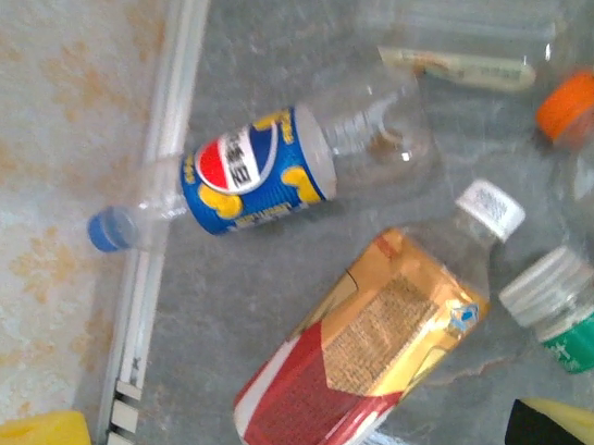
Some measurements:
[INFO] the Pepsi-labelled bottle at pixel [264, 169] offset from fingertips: Left: 1.7 cm, then up: 1.7 cm, then forward: 15.9 cm
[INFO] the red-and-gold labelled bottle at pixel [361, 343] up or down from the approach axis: Down
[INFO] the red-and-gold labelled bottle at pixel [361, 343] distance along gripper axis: 9.9 cm
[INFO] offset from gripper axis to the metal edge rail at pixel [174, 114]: Left: 10.0 cm, then up: 2.9 cm
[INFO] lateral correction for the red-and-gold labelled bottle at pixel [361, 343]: Right
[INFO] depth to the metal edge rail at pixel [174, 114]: 34.5 cm
